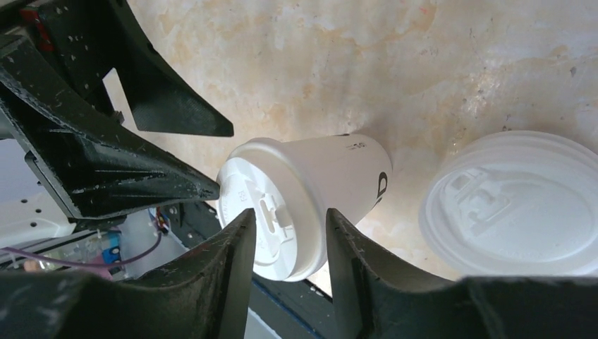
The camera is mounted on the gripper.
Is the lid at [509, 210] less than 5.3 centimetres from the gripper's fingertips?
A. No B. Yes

A. No

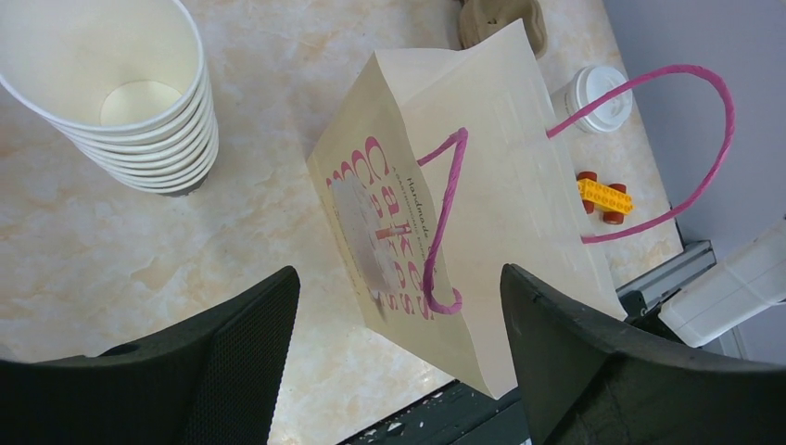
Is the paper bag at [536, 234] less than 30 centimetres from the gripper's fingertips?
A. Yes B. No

A. Yes

